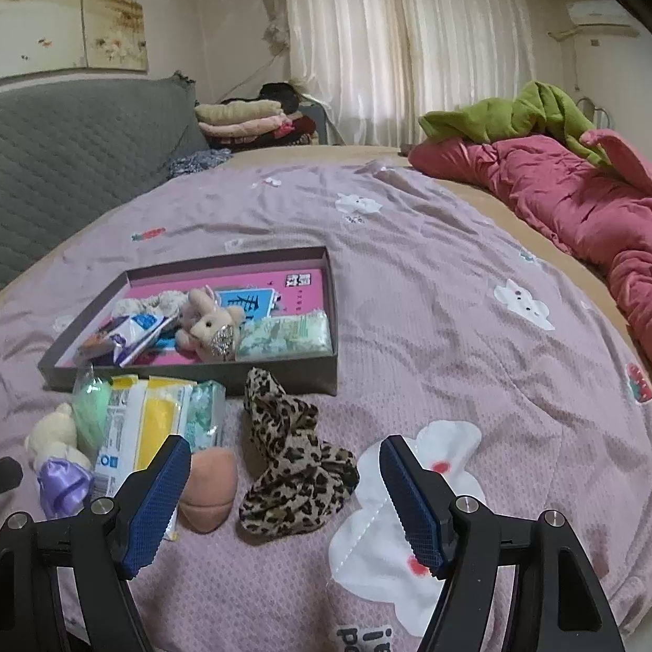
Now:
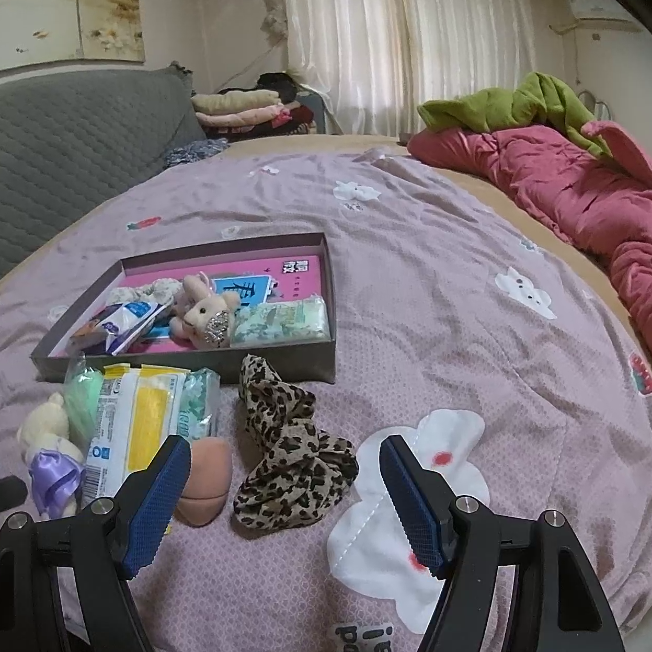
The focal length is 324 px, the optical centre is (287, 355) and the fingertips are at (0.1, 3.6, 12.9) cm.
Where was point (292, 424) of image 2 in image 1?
[295, 435]
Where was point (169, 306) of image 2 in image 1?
[174, 319]
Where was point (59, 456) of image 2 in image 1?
[67, 464]
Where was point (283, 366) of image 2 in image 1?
[287, 379]
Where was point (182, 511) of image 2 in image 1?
[188, 518]
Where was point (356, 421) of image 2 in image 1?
[357, 431]
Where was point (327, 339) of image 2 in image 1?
[329, 353]
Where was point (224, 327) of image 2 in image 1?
[229, 341]
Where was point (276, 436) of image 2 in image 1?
[281, 447]
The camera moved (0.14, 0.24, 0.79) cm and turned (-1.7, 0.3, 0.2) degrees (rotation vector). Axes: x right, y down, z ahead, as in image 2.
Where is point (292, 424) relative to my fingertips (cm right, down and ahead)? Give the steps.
Match in image 1: (295, 435)
Lens distortion: small
Without the rotation = (295, 435) rotated by (1.7, -0.3, -0.2) degrees = (294, 425)
Parallax in x = 294 − 292 = 2 px, too small to triangulate
Estimated depth ≈ 17.7 cm
Right of the camera = (x − centre x) × depth ÷ focal length = (292 − 287) × 17.7 ÷ 324 = 0.3 cm
Down from the camera = (y − centre y) × depth ÷ focal length = (424 − 355) × 17.7 ÷ 324 = 3.8 cm
From the fingertips = (right, down, depth) − fingertips = (0.3, 3.8, 17.7) − (0.1, 3.6, 12.9) = (0.2, 0.2, 4.8) cm
Is that point where the fingertips would close? no
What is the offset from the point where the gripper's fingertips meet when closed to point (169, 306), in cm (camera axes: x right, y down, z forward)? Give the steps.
Match in image 1: (174, 319)
Lens distortion: small
Without the rotation = (174, 319) rotated by (1.7, -0.3, -0.2) degrees = (172, 310)
Parallax in y = 310 − 306 = 4 px, too small to triangulate
Estimated depth ≈ 30.1 cm
Right of the camera ≈ -11.7 cm
Down from the camera ≈ -4.8 cm
From the fingertips = (right, down, depth) − fingertips = (-11.7, -4.8, 30.1) − (0.1, 3.6, 12.9) = (-11.8, -8.4, 17.2) cm
Is that point where the fingertips would close? no
